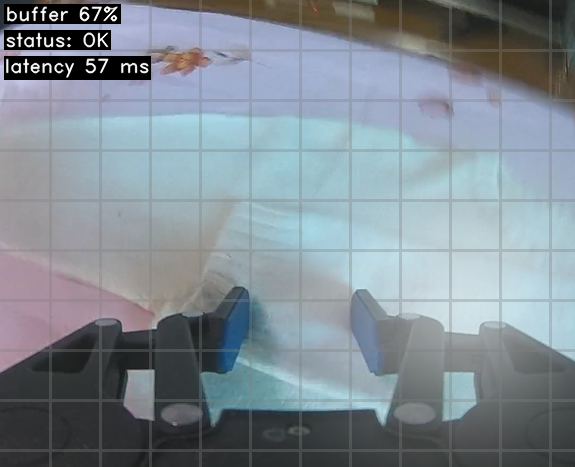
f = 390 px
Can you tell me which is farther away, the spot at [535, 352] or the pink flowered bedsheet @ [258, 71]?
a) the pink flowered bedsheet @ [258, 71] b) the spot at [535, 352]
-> a)
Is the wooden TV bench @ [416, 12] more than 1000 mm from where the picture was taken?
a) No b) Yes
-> a)
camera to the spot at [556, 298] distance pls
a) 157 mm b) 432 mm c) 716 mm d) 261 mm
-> a)
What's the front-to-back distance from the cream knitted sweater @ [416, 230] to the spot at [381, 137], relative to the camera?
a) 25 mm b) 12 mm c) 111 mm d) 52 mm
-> d)
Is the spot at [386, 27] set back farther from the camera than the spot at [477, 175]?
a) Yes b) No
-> a)
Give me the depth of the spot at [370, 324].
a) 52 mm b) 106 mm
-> b)
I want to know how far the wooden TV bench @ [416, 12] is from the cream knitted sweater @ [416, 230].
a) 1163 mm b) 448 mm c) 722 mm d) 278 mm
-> c)
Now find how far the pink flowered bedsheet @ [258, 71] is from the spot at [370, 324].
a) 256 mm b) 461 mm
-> a)
